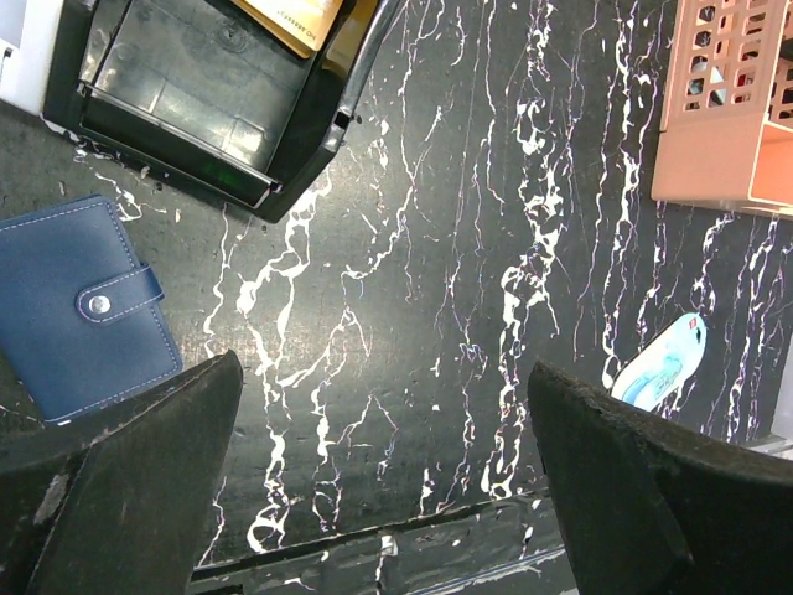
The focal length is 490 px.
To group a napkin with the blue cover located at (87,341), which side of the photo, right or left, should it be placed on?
left
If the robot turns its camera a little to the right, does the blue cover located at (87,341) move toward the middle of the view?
no
